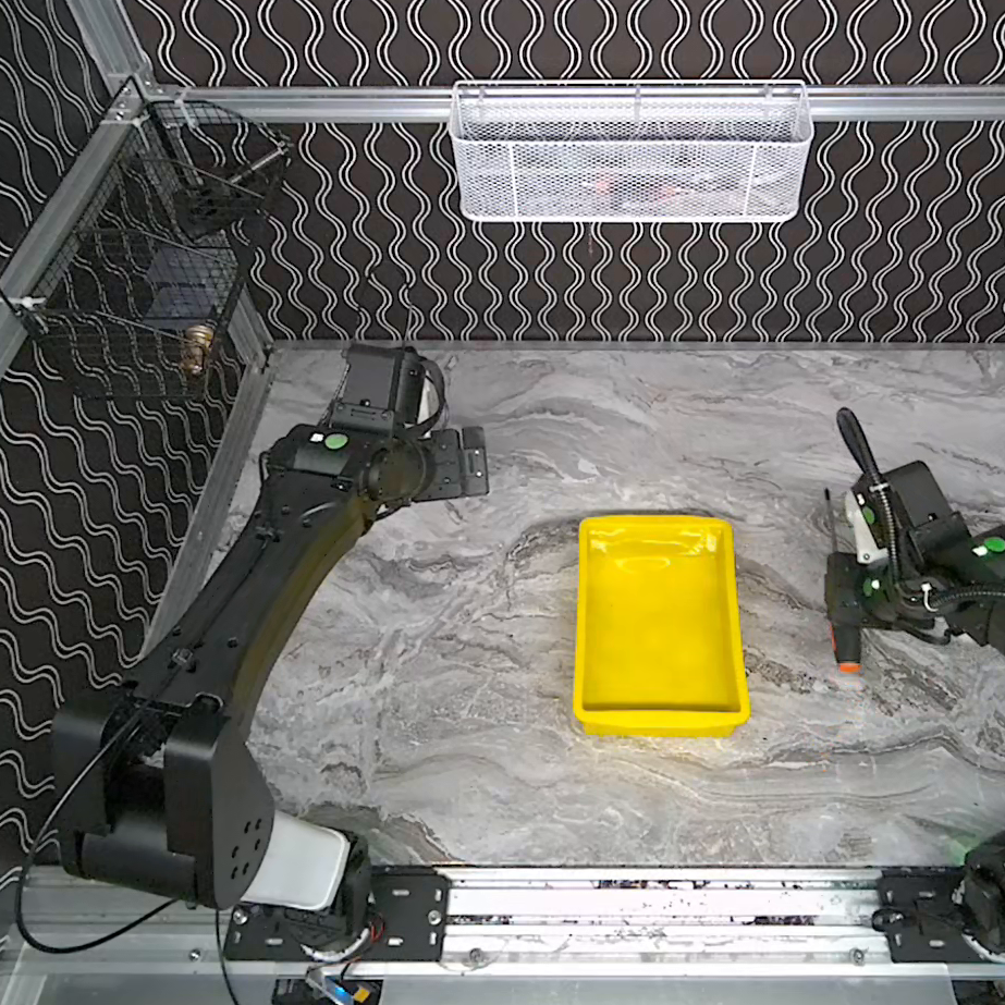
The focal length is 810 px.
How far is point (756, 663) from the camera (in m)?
0.922
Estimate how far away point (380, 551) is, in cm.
101.1
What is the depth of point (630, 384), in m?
1.186
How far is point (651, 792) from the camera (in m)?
0.835
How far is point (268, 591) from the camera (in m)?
0.491
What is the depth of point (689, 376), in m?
1.196
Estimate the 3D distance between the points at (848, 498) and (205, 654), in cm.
81.7
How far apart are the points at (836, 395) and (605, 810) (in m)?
0.651
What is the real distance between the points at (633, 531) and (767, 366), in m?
0.365
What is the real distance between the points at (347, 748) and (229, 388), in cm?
60.3
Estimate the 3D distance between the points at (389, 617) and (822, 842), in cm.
52.8
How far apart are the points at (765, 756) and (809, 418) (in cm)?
47.8
